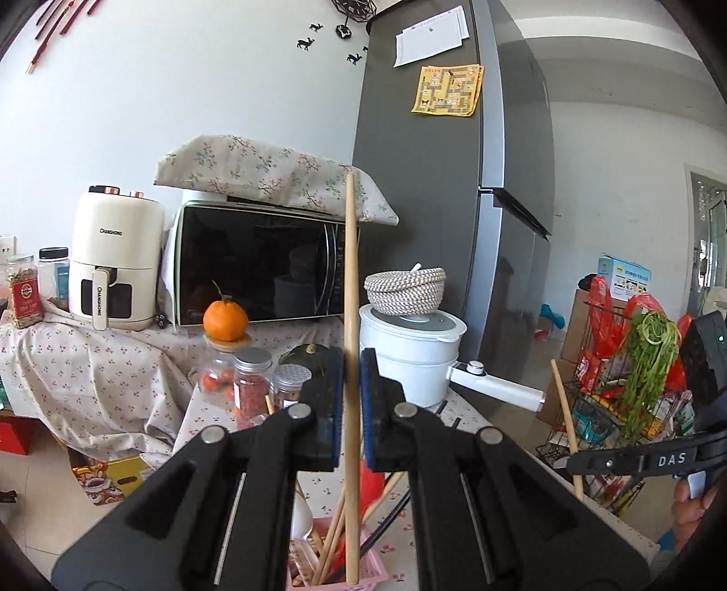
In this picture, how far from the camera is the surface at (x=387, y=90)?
86.4 centimeters

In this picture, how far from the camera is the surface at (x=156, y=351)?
46.1 centimeters

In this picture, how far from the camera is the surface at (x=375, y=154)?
92.7 centimeters

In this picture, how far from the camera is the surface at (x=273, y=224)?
57.7 centimeters

